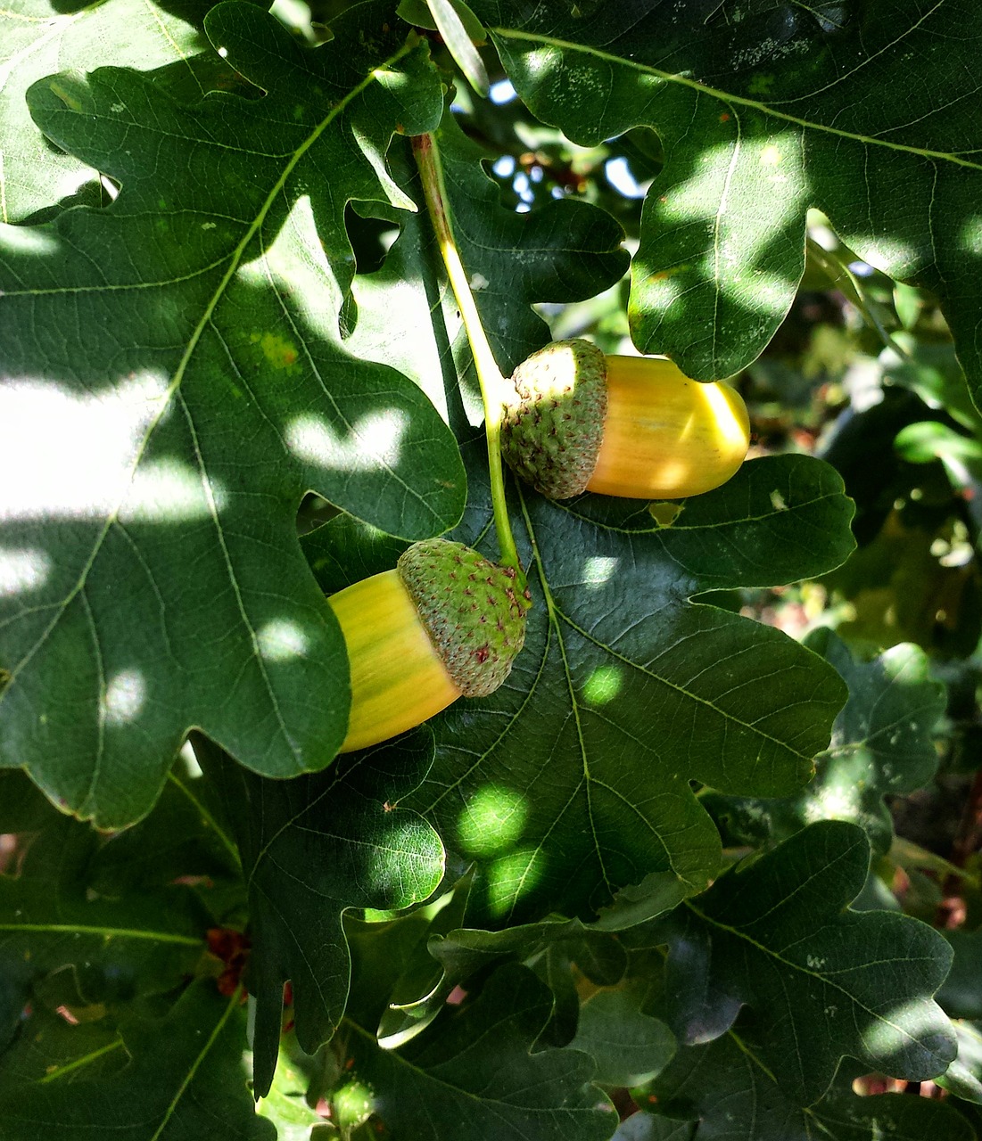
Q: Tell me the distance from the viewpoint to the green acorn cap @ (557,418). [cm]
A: About 17.6 cm from the camera.
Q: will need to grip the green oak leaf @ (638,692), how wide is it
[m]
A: Roughly 0.069 m.
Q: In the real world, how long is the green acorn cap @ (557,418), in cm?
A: close to 1.8 cm
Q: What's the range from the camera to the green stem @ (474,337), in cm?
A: Estimated at 17.8 cm.
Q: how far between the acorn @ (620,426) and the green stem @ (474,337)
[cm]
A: They're about 2.0 cm apart.
